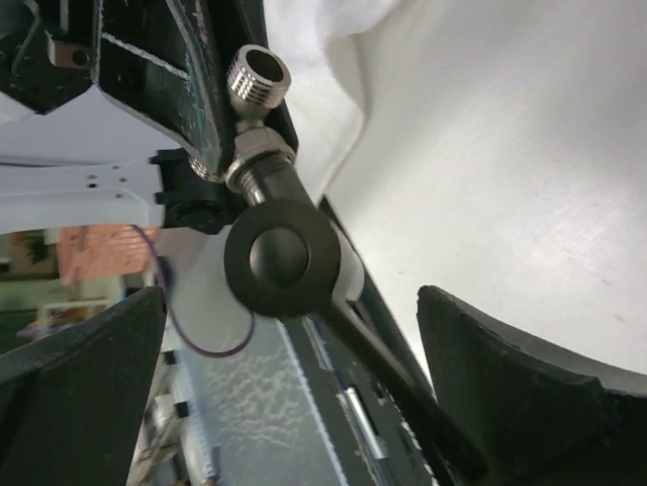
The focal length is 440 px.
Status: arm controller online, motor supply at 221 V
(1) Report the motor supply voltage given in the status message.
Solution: 221 V
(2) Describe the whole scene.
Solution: A black fitting with a round disc-like end and a threaded metal connector is seen close up, with dark gripper fingers on either side. A plain white surface fills the right of the view, with white fabric near the top. On the left are a white mechanical arm, a thin purple cable, and a blurry background with an orange basket-like object.
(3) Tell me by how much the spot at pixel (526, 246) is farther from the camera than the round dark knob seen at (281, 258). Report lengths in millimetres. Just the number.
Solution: 203
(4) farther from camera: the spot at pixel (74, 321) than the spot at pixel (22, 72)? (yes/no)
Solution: yes
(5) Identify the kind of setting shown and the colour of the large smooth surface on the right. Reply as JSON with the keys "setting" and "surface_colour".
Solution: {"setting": "cluttered indoor workspace", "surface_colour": "white"}
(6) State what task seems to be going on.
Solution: The gripper seems to be reaching for or handling a black part with a threaded metal fitting.
